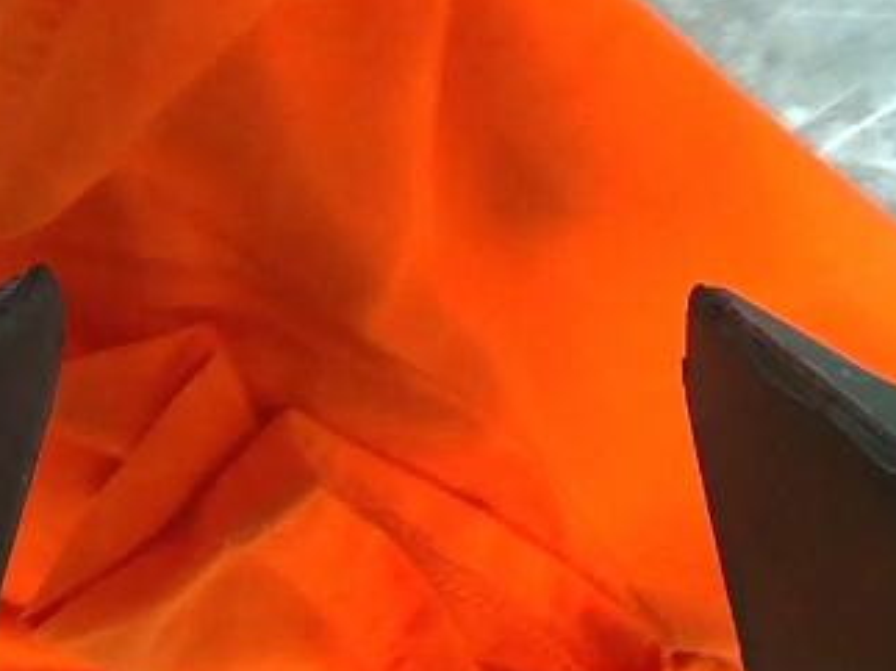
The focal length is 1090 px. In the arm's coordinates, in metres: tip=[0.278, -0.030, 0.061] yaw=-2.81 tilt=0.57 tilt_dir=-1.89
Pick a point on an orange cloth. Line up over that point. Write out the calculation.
Orange cloth: pixel (375, 184)
Spot straight below the gripper: (309, 211)
Offset right in the picture ≈ 0.011 m
Offset up in the picture ≈ 0.004 m
Picture right, in the arm's axes = (cos(yaw), sin(yaw)) = (cos(-2.81), sin(-2.81)) = (-0.946, -0.326)
Picture up, in the arm's axes = (-sin(yaw), cos(yaw)) = (0.326, -0.946)
Move = offset right × picture right + offset up × picture up = 0.011 × (-0.946, -0.326) + 0.004 × (0.326, -0.946) = (-0.009, -0.007) m
Goal = tip + move = (0.278, -0.030) + (-0.009, -0.007) = (0.269, -0.037) m
Distance to move = √((-0.009)² + (-0.007)²) = 0.011 m
Lined up to begin with (within 0.02 m)? 0.011 < 0.02, so yes
